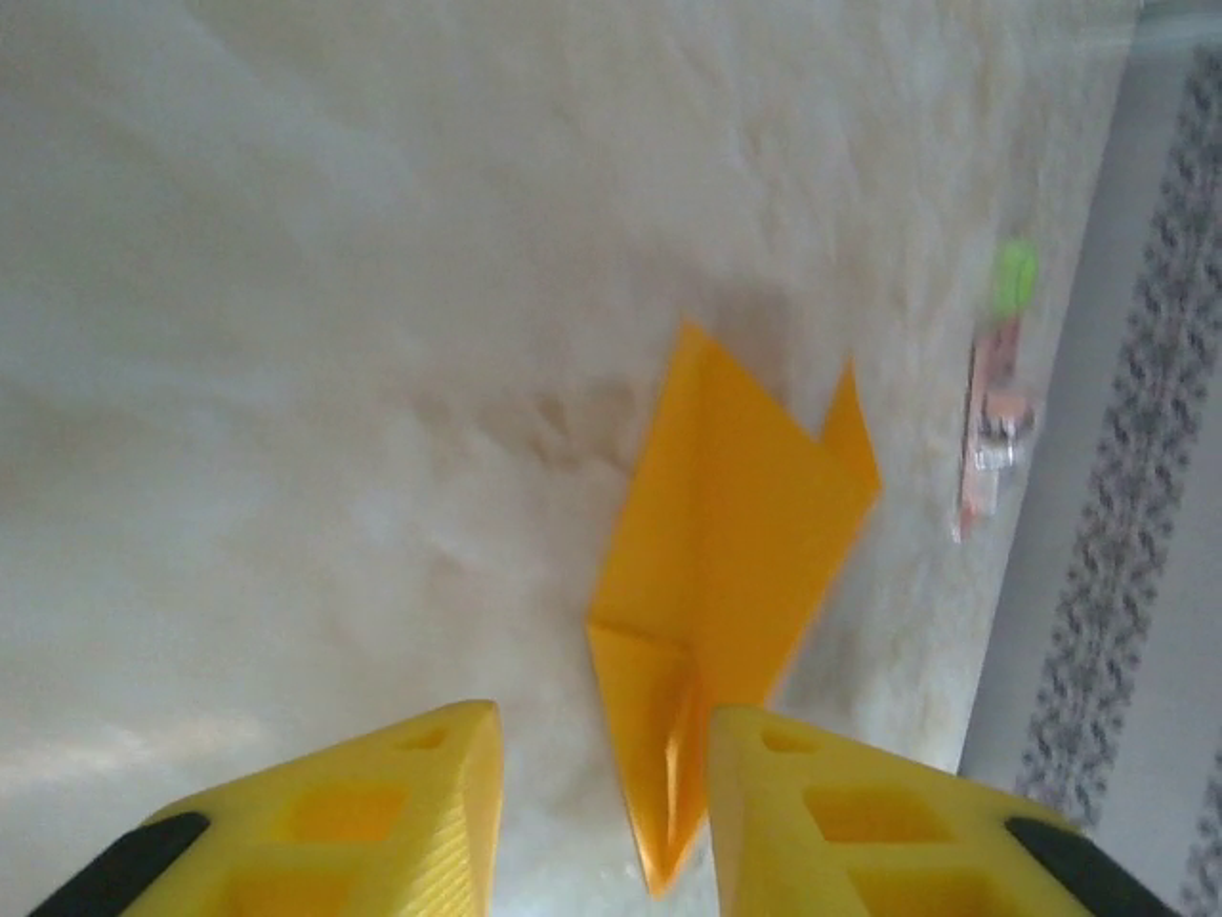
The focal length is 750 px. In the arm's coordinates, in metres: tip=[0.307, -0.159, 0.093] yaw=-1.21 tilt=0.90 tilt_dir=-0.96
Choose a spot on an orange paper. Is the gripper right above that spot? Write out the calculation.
Orange paper: pixel (745, 511)
Where the gripper would land: (277, 573)
Gap right in the image ≈ 0.137 m
Gap up in the image ≈ -0.016 m, after correcting for the viewing angle (in raw pixels, the point is above the landing spot)
Image right, in the arm's axes = (cos(yaw), sin(yaw)) = (cos(-1.21), sin(-1.21)) = (0.353, -0.936)
Image up, in the arm's axes = (-sin(yaw), cos(yaw)) = (0.936, 0.353)
Move = gap right × image right + gap up × image up = 0.137 × (0.353, -0.936) + (-0.016) × (0.936, 0.353) = (0.033, -0.134) m
Target = tip + move = (0.307, -0.159) + (0.033, -0.134) = (0.340, -0.293) m
Length of the move = √(0.033² + (-0.134)²) = 0.138 m
Lined up (within 0.02 m)? 0.138 ≥ 0.02, so no
